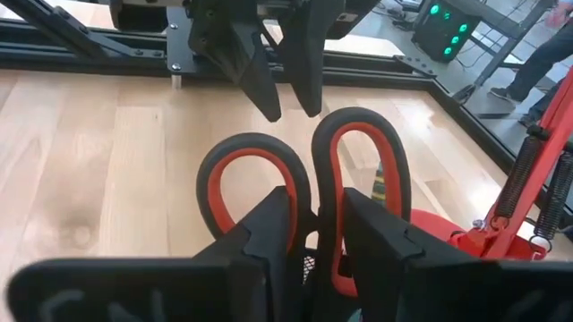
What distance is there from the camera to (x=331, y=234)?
101 millimetres

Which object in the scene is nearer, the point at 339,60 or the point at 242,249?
the point at 242,249

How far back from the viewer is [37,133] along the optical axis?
256 millimetres

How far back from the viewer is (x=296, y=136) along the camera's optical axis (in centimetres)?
34.2

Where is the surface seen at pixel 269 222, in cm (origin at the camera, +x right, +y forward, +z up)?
(-0.4, 7.8, -1.6)

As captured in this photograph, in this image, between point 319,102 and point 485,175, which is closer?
point 319,102

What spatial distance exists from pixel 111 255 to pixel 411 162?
0.328 m

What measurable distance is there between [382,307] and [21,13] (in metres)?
0.367

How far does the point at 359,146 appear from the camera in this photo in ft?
1.176

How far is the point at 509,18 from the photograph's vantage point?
9.070ft

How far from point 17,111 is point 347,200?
32.3 centimetres

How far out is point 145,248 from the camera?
21.4 centimetres

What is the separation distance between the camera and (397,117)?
1.400ft

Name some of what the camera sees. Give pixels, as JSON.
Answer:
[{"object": "red-handled scissors", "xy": [300, 170]}]

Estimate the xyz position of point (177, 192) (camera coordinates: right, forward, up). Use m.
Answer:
(-0.094, 0.252, -0.028)

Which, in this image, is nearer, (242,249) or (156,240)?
(242,249)

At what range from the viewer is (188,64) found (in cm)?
33.6

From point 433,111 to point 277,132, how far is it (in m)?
0.282
